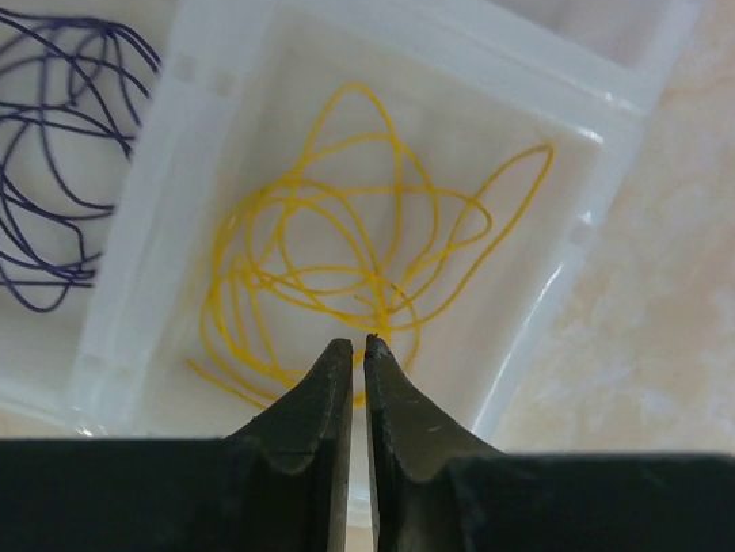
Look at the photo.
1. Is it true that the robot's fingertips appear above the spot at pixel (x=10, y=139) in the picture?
no
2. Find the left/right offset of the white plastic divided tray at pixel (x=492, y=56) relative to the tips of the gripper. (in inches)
right 1.4
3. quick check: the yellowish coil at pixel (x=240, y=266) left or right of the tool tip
left
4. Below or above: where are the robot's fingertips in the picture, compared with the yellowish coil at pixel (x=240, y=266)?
below
